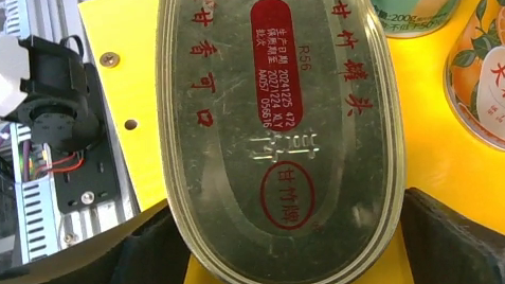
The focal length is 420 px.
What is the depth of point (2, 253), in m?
0.902
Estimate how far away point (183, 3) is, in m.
0.128
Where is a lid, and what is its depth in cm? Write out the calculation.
Position in the image: (280, 114)
Edge pixels: (158, 105), (394, 81)
Span in the image = sqrt((394 - 158)**2 + (105 - 81)**2) = 237 px
Real span ~ 6.8 cm
Depth = focal length * real span / span in the image = 420 * 6.8 / 237 = 12.1 cm
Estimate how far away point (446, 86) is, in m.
0.177
